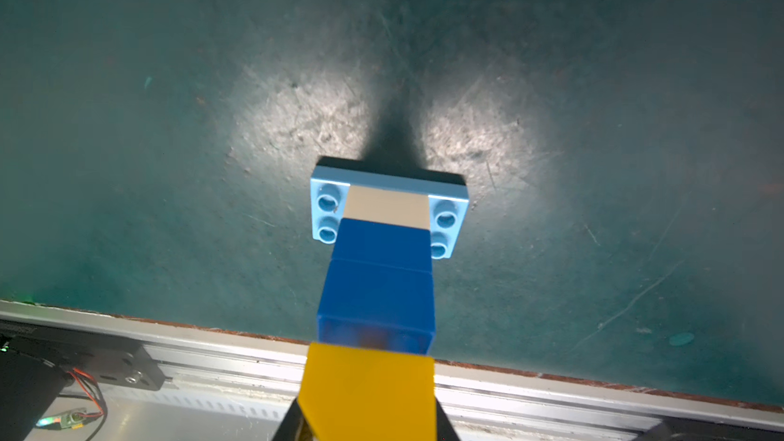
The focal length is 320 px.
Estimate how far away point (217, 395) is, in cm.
29.7
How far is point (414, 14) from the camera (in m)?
0.097
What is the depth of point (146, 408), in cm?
34.6
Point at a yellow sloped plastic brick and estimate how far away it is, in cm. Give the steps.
Pixel: (367, 392)
Endpoints: (313, 431), (435, 431)
Size in pixels = 435 - 313 = 122 px
True size ≈ 2.6 cm
Depth = focal length · true size / size in pixels = 320 · 2.6 / 122 = 6.8 cm
